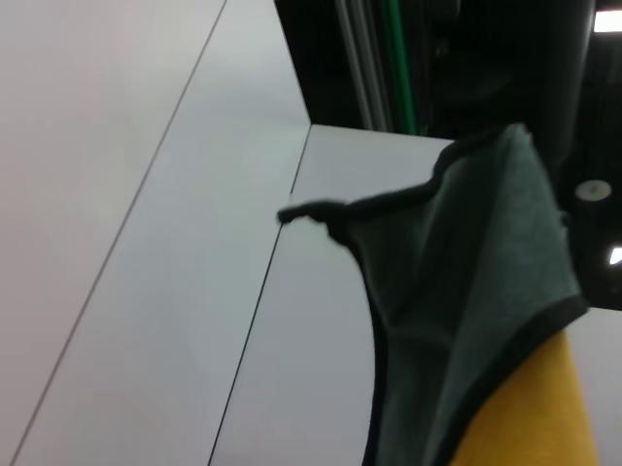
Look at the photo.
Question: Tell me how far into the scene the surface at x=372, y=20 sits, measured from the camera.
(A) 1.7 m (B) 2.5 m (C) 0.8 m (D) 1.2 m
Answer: B

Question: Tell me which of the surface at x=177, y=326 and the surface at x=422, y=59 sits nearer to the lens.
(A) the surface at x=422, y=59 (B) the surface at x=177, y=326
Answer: B

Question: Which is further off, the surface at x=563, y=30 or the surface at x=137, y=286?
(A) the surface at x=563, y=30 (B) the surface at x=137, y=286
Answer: A

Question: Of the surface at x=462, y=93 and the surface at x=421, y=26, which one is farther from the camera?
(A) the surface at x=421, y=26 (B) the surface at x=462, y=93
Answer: B

